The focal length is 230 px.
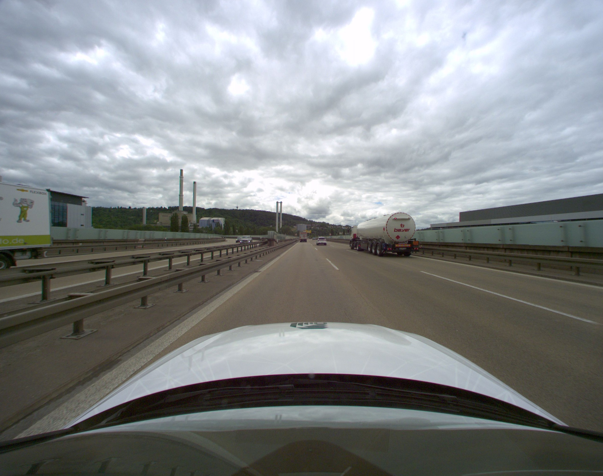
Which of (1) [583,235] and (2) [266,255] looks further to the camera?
(2) [266,255]

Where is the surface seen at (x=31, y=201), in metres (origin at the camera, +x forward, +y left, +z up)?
(8.98, 10.91, 1.39)

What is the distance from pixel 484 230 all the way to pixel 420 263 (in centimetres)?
502

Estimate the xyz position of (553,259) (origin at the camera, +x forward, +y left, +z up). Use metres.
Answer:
(8.80, -9.68, -0.89)

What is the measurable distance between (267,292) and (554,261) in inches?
431

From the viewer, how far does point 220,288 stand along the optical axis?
6609mm

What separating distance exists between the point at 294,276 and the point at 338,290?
273 cm

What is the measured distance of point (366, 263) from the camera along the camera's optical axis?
13.1 metres

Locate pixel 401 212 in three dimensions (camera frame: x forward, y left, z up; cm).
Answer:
(1618, -684, 175)

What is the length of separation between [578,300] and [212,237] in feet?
205

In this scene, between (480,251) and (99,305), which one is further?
(480,251)

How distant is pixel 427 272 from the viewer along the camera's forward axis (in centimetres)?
957

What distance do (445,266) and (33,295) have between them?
48.5 feet

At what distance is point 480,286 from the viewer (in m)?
6.82

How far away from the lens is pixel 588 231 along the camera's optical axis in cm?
865

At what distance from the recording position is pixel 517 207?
7607 cm

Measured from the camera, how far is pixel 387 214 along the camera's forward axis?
18.6m

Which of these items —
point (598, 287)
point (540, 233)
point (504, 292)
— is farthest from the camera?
point (540, 233)

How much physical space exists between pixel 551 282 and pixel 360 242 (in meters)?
17.3

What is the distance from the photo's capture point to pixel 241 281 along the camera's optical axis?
8.04 metres

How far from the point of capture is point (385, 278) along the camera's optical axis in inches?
320

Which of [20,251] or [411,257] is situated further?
[411,257]

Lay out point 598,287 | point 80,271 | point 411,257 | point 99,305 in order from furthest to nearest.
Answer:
1. point 411,257
2. point 598,287
3. point 80,271
4. point 99,305
